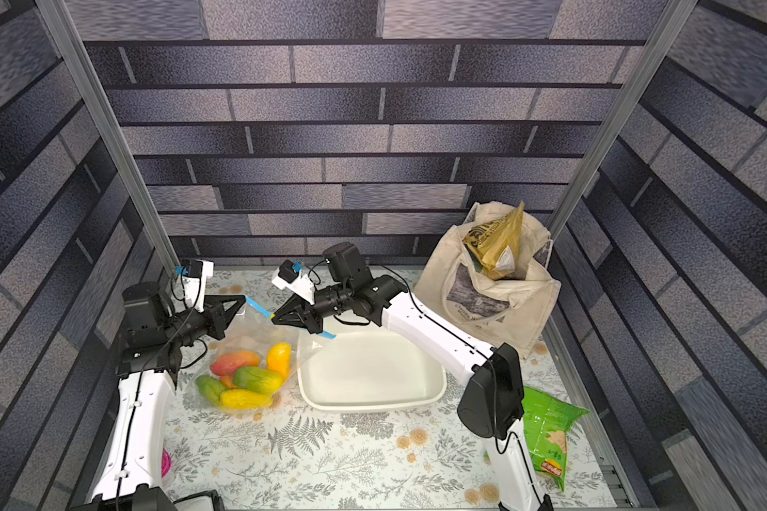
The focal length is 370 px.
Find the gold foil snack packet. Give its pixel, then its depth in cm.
(491, 244), 94.8 cm
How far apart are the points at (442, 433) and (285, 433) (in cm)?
37.6
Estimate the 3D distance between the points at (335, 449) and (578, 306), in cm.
77.3
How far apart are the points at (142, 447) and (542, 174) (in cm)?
111.2
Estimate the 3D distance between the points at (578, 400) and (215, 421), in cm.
91.8
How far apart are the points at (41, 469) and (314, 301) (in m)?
0.607
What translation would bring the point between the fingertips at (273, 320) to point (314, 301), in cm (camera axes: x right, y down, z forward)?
8.8, -4.0, -5.0
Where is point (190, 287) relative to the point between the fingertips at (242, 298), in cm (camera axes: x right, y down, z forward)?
-7.1, -1.9, -9.2
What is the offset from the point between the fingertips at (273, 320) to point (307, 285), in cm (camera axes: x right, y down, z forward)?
7.7, -6.9, -6.3
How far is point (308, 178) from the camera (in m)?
1.031
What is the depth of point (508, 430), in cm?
57.7
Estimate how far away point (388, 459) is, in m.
0.854
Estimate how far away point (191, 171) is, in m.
1.006
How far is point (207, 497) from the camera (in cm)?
66.1
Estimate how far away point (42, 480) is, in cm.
71.4
